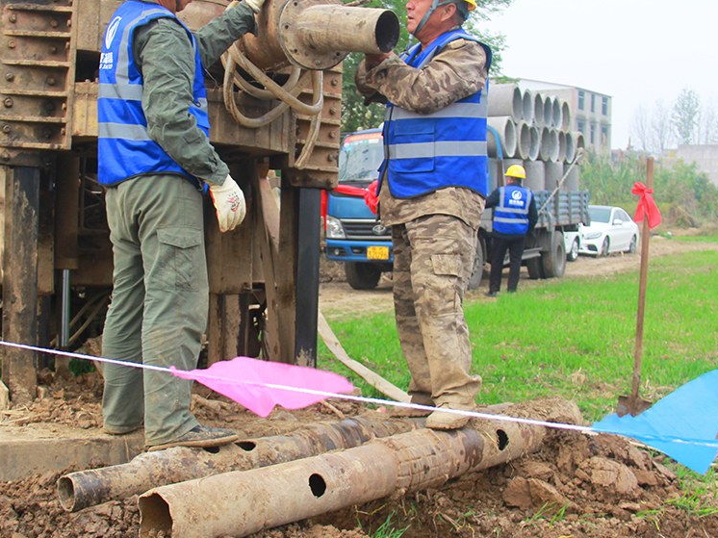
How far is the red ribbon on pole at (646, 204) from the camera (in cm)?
546.5
